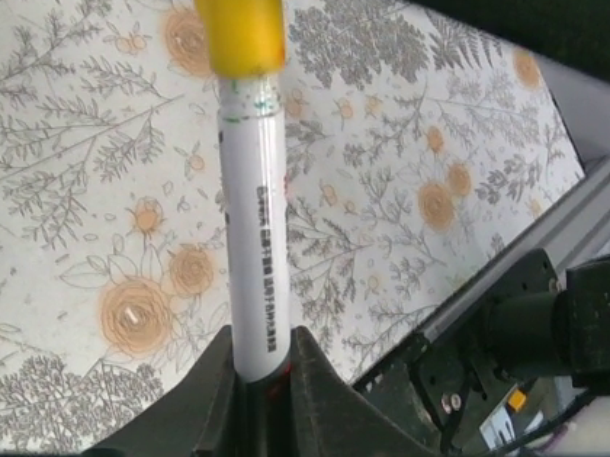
### Estimate how far the point at (83, 328) lies from the point at (246, 276) in the physical scene.
~231 mm

### Estimate how far the point at (190, 211) lies from the point at (201, 116) in the physical scene.
~60 mm

### Estimate how far the point at (535, 238) lies from the point at (64, 227) in the physical scene.
~411 mm

### how far away is the point at (246, 276) from the camera in this shot
~100 mm

### between the point at (241, 138) and the point at (535, 238) which is further from camera
The point at (535, 238)

### distance from camera to the point at (201, 116)?
~375 mm

